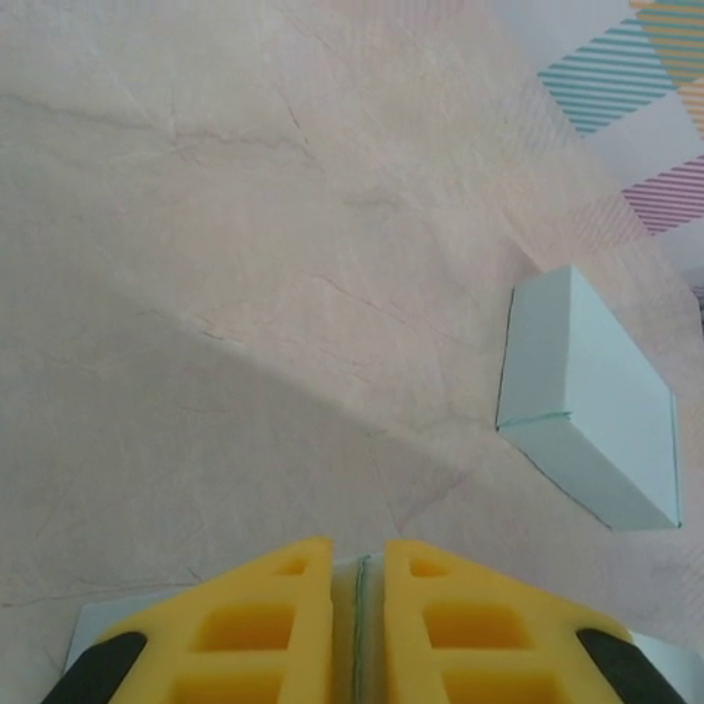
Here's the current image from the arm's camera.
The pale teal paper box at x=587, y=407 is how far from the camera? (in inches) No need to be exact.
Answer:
12 in
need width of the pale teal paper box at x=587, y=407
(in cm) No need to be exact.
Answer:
17 cm
